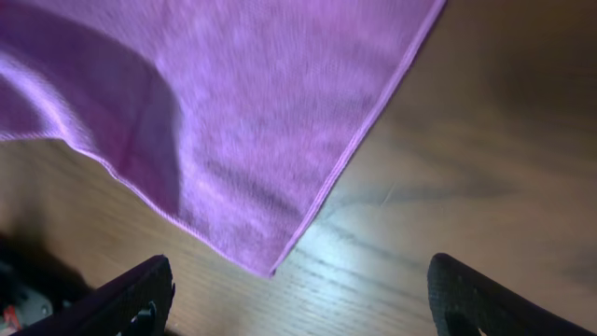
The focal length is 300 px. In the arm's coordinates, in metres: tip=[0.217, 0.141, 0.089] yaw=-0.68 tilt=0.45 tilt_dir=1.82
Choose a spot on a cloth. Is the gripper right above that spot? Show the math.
Cloth: at (218, 94)
Spot straight below the gripper: (355, 199)
Offset right in the image: about -0.094 m
Offset up in the image: about 0.064 m
Image right, in the arm's axes = (cos(yaw), sin(yaw)) = (cos(-0.68), sin(-0.68)) = (0.778, -0.629)
Image up, in the arm's axes = (-sin(yaw), cos(yaw)) = (0.629, 0.778)
Move = offset right * image right + offset up * image up = -0.094 * (0.778, -0.629) + 0.064 * (0.629, 0.778) = (-0.033, 0.109) m
Target = tip + move = (0.217, 0.141) + (-0.033, 0.109) = (0.184, 0.250) m
Distance to move = sqrt((-0.033)^2 + 0.109^2) = 0.114 m
Lined up (within 0.02 m)? 0.114 >= 0.02, so no
